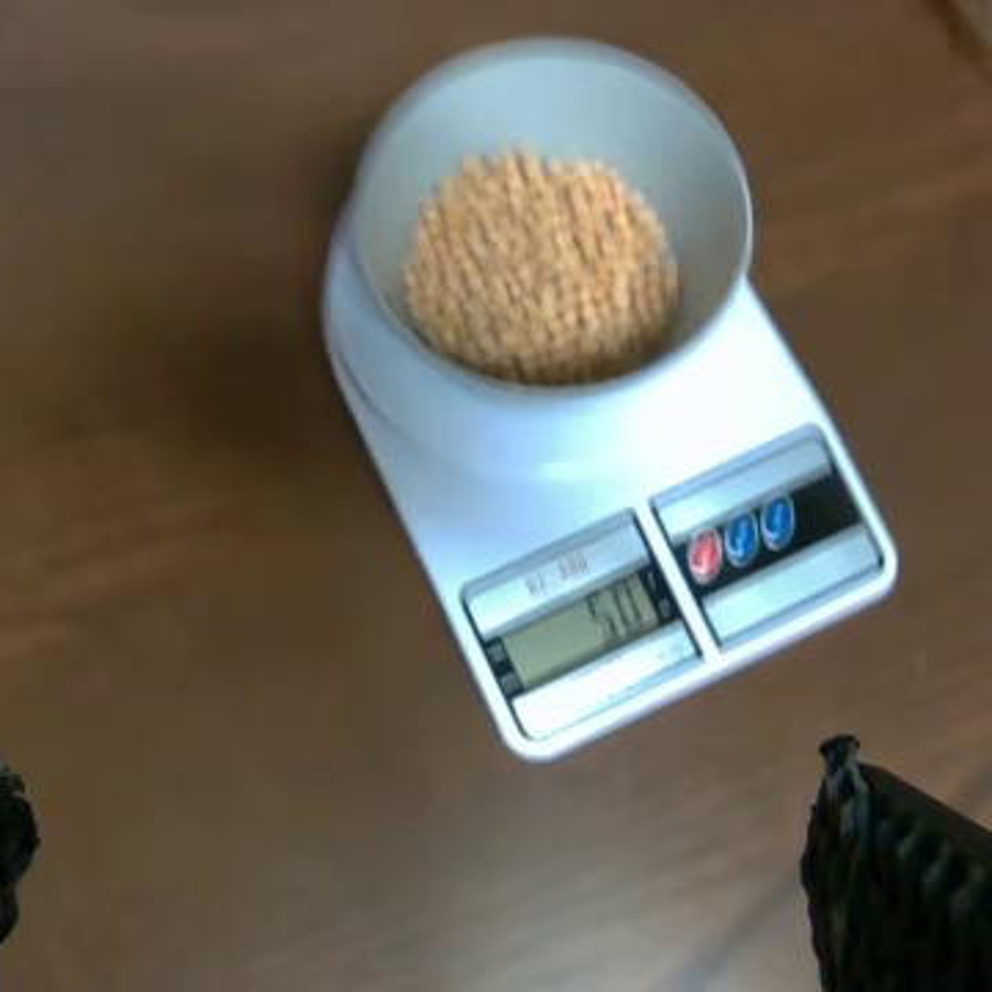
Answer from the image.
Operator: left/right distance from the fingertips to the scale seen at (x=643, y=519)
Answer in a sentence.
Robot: For the fingers to line up with the scale, the hand should shift 3.0 inches to the right.
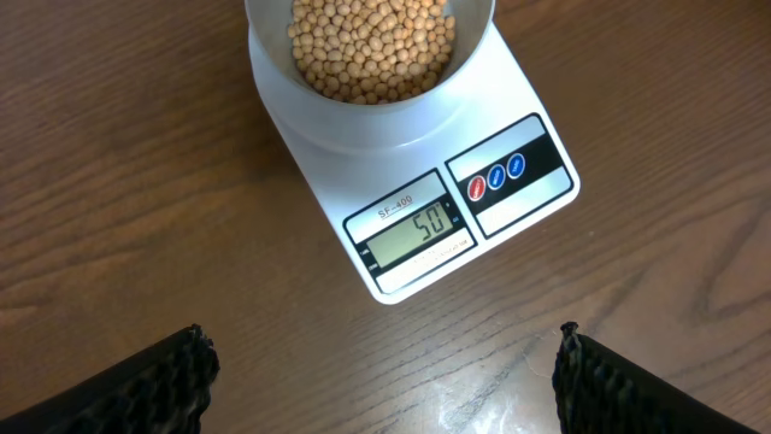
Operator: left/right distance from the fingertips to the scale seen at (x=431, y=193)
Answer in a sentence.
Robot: For the fingers to line up with the scale, the hand should shift 1.1 inches to the right.
